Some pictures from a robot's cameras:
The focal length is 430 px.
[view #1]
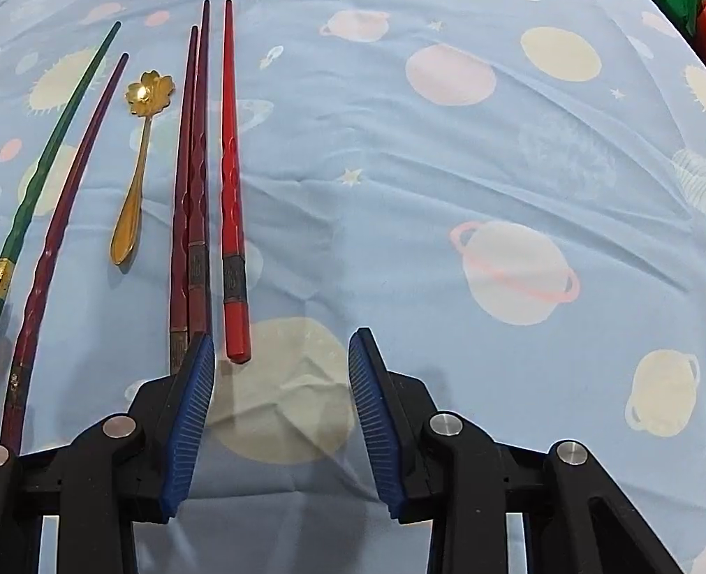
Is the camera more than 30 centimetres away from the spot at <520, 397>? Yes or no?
No
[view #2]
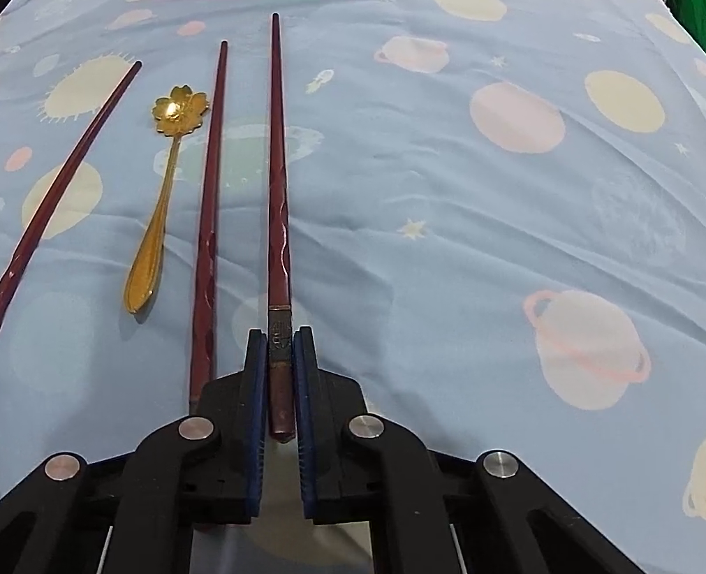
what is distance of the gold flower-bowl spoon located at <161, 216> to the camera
15.6 centimetres
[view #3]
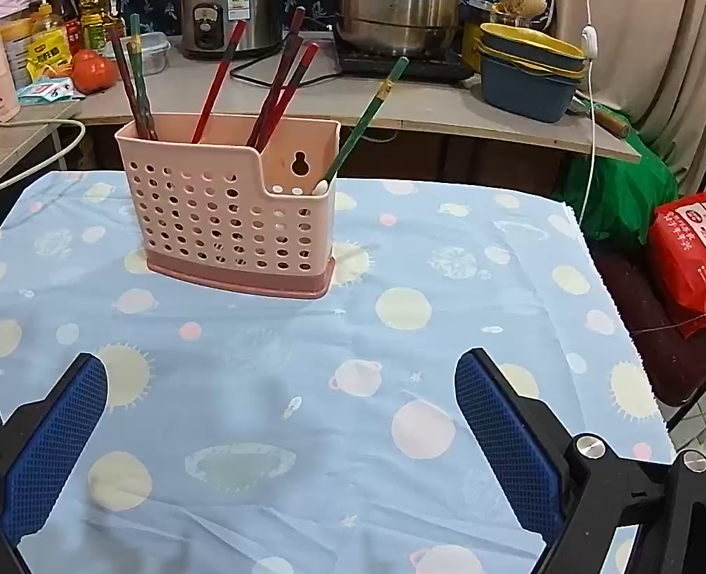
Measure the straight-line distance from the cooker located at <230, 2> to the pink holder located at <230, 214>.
69.1 centimetres
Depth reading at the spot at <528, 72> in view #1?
20.2 centimetres
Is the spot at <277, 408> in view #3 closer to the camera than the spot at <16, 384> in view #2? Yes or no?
No
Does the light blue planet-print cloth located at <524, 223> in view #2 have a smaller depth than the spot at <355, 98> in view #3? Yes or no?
Yes
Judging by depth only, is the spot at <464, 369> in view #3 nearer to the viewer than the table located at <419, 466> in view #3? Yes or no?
Yes
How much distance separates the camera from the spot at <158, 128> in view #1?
19.2 centimetres
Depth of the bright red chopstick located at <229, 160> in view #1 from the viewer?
17.7 centimetres
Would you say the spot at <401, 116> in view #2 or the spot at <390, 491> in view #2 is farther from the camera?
The spot at <401, 116> in view #2
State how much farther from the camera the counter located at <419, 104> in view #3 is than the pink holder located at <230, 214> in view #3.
37.7 centimetres
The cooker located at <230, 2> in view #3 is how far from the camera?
74.5 centimetres
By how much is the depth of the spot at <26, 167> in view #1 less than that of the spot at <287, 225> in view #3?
15.8 centimetres
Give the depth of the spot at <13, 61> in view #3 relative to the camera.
64.1 centimetres
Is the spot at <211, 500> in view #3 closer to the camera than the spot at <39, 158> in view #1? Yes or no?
No
